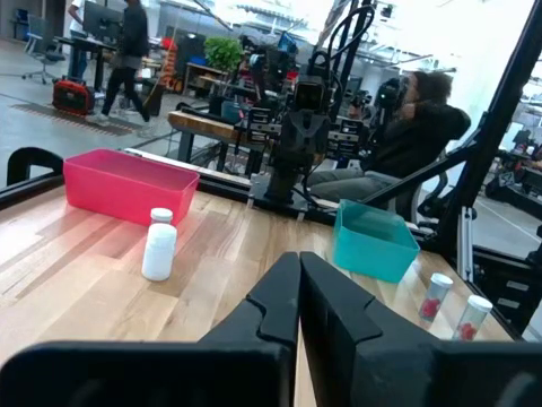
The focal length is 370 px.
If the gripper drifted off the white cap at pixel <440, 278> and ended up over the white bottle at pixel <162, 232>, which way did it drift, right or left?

left

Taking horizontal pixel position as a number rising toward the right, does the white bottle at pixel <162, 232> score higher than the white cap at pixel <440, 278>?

no

